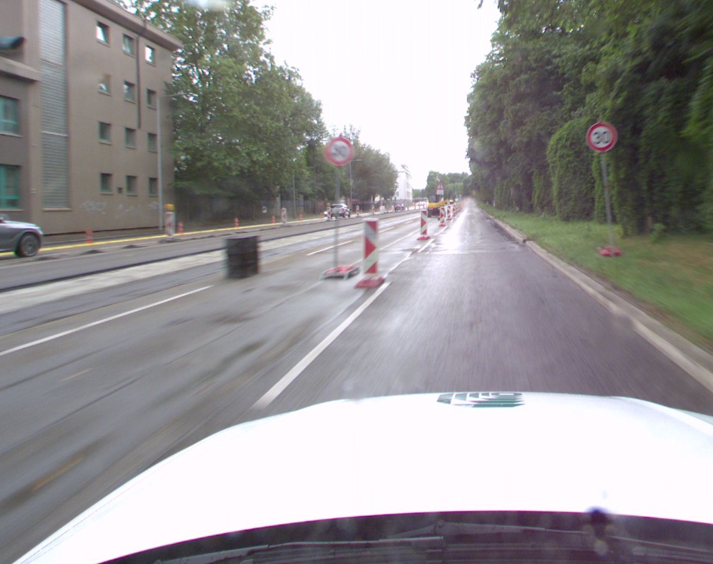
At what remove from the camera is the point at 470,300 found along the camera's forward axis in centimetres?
795

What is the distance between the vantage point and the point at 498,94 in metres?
37.8

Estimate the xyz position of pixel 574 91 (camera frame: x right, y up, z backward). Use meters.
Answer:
(12.44, 10.60, -26.74)

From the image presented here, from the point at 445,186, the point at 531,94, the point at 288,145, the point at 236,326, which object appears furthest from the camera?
the point at 288,145

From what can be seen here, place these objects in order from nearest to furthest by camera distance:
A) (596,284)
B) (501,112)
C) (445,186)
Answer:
(596,284) < (501,112) < (445,186)

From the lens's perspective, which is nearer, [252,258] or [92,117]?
[252,258]

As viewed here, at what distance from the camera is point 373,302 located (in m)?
8.27

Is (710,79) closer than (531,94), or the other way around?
(710,79)

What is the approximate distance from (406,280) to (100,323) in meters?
5.08

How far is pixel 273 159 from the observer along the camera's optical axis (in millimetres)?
55367

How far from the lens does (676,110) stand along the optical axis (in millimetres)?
11788

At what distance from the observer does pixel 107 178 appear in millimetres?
42249

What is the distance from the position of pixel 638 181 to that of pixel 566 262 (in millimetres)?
4463

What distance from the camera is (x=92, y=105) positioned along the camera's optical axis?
132 ft

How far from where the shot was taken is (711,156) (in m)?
8.89

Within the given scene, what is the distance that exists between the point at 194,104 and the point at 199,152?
15.1 feet

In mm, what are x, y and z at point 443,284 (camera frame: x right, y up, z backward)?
(1682, -58, -9700)

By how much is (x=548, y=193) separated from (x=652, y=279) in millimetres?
25292

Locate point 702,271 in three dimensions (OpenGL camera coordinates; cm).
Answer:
(537, 8, -720)

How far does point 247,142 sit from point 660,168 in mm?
44555

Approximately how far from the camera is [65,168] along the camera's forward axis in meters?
38.7

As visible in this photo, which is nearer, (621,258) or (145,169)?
(621,258)

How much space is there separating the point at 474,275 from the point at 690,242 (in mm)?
4907
